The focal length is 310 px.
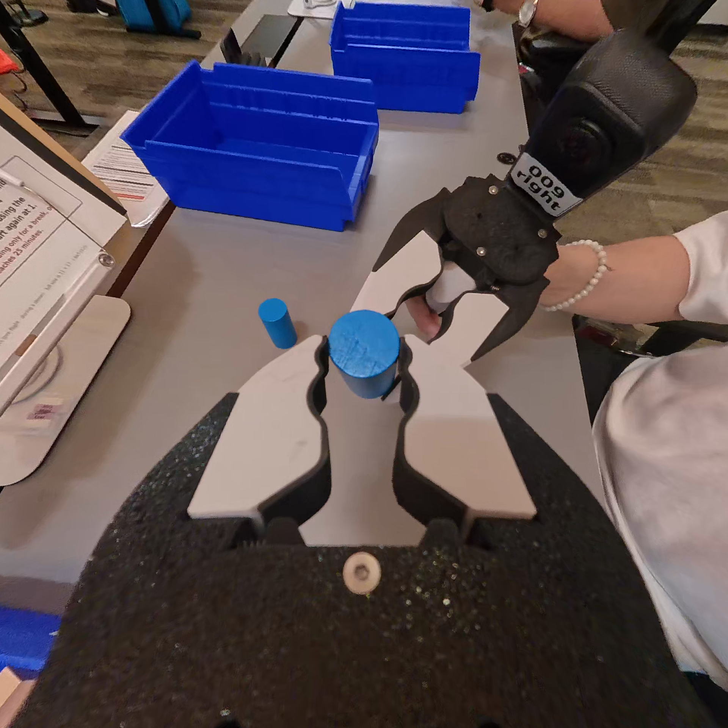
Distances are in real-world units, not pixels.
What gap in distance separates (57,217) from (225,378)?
20.1 cm

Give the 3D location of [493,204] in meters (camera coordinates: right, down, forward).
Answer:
(0.079, -0.097, 0.187)

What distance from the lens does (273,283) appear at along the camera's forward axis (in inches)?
16.22

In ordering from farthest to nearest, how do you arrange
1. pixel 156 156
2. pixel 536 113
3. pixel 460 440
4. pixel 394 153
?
pixel 536 113
pixel 394 153
pixel 156 156
pixel 460 440

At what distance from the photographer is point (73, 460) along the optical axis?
1.013 feet

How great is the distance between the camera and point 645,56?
10.3 cm

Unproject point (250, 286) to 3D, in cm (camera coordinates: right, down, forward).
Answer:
(-15.2, -10.4, 40.9)

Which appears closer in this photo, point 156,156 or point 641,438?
point 641,438

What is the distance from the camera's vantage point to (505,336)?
0.18 metres

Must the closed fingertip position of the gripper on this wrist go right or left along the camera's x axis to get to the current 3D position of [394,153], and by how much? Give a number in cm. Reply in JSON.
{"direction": "right", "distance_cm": 5.4}

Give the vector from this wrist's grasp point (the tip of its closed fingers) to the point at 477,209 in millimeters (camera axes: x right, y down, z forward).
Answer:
(70, -83, 42)

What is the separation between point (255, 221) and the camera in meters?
0.46

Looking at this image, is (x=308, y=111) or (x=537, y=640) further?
(x=308, y=111)

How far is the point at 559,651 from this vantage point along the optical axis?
41 mm

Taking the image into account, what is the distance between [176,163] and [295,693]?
20.56 inches

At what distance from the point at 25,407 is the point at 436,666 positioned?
46.9 centimetres

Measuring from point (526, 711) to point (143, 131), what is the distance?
1.944 ft

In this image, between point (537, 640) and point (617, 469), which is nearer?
point (537, 640)

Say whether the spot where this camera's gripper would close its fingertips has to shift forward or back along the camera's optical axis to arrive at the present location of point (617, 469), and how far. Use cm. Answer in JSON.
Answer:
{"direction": "forward", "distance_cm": 19.0}

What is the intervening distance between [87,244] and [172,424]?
0.19m

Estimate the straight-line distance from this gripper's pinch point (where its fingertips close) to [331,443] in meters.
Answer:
0.20

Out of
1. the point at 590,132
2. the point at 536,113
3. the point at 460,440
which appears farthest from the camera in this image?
the point at 536,113

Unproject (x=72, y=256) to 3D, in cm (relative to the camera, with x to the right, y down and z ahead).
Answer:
(-26.0, -9.6, 27.3)

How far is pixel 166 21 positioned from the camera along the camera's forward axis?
228.2 cm

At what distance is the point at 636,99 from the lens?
0.11 meters

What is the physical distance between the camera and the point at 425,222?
186 mm

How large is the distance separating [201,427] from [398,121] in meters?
0.75
